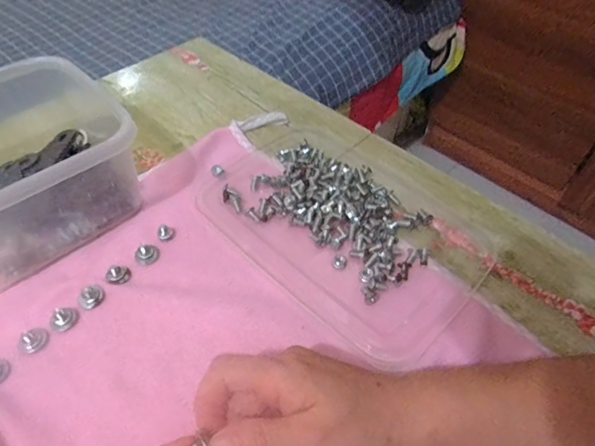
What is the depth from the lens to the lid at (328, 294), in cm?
36.6
